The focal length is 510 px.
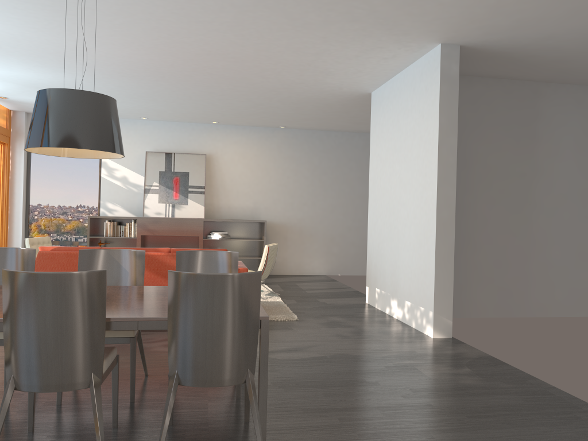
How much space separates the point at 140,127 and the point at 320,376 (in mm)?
7832

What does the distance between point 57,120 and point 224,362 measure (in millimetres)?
1643

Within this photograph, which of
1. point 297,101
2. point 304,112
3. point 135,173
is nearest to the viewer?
point 297,101

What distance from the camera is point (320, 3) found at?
4513mm

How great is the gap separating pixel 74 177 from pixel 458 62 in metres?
7.87

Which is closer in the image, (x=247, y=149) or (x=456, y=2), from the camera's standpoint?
(x=456, y=2)

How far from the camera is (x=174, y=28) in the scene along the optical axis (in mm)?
5229

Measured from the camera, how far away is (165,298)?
127 inches

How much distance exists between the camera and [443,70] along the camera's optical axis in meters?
5.44

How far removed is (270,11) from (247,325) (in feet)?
10.7

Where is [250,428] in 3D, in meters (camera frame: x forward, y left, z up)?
(2.99, 0.25, -1.25)

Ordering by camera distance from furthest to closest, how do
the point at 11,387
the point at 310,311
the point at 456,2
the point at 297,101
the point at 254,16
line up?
the point at 297,101 > the point at 310,311 > the point at 254,16 > the point at 456,2 > the point at 11,387

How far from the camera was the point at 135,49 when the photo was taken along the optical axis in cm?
593

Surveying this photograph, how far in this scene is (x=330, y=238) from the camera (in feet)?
36.5

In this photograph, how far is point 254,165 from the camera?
1082 cm

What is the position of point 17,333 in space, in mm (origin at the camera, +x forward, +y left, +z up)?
(2379, 1292, -551)

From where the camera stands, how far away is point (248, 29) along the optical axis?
519 cm

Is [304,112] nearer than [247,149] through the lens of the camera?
Yes

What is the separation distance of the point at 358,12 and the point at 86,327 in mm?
3649

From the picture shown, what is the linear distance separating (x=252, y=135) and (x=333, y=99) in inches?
122

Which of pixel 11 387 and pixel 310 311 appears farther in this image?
pixel 310 311

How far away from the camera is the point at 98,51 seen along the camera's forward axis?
6052 millimetres

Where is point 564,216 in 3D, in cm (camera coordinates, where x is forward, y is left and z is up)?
(688, -365, -1)
